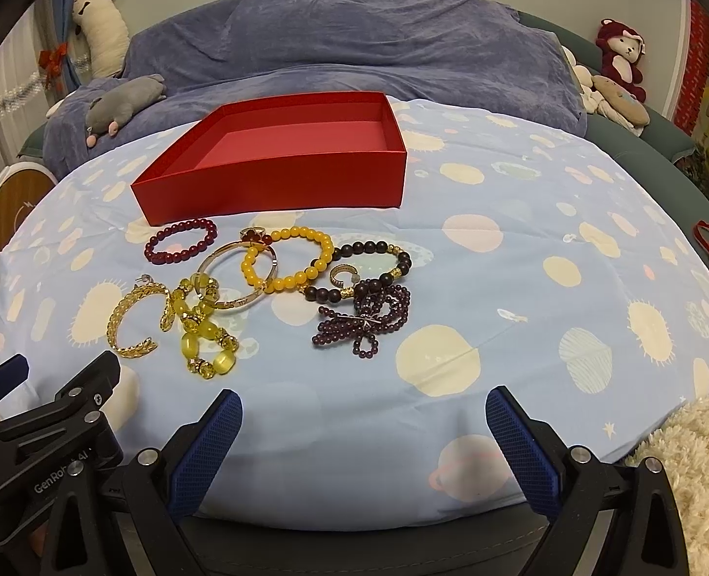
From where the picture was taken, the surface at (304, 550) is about 9.6 cm away.
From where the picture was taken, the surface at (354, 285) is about 18.7 cm away.
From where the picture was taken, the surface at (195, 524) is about 9.8 cm away.
